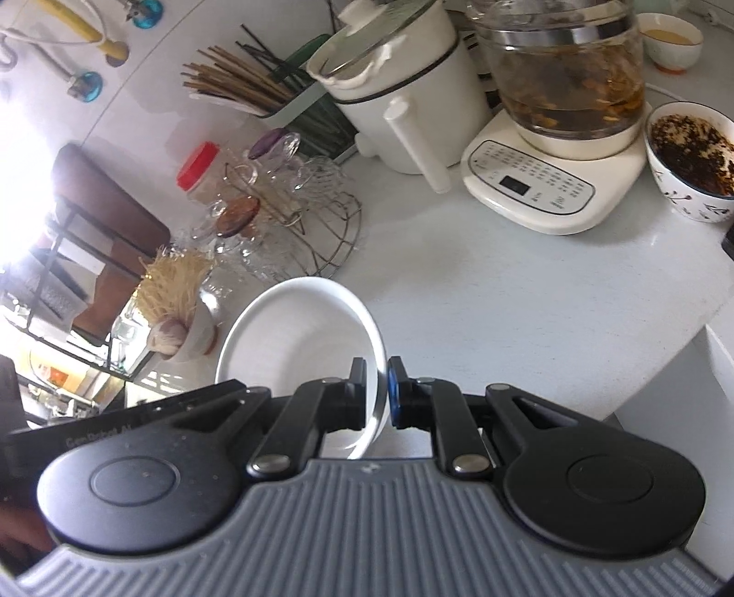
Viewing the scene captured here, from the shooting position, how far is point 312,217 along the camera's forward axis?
0.482 metres

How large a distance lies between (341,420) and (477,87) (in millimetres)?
382

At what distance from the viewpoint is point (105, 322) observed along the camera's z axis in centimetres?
58.2

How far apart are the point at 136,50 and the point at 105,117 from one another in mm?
130

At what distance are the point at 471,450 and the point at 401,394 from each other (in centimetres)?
4.0

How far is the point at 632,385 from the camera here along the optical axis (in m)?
0.192

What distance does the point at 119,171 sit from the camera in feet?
1.558

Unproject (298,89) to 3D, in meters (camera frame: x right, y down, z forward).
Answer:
(-0.106, -0.277, 0.426)

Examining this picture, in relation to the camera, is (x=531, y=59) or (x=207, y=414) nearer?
(x=207, y=414)

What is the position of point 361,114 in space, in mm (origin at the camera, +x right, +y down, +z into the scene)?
(-12, -184, 341)

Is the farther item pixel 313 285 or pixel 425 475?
pixel 313 285

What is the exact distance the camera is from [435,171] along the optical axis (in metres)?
0.329

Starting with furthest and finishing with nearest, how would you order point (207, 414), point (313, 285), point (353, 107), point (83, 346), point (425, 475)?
point (83, 346)
point (353, 107)
point (313, 285)
point (207, 414)
point (425, 475)

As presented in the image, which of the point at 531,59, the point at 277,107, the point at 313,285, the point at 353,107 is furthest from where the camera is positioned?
the point at 277,107

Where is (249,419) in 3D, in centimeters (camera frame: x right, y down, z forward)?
(-3.0, 3.4, 7.5)

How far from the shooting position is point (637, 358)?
7.77 inches

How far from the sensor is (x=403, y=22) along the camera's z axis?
0.247m

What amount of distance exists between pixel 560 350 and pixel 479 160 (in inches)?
8.06

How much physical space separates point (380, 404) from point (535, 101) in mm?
274

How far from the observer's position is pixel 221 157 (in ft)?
1.571

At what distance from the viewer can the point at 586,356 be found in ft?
0.731

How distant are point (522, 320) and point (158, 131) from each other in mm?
610
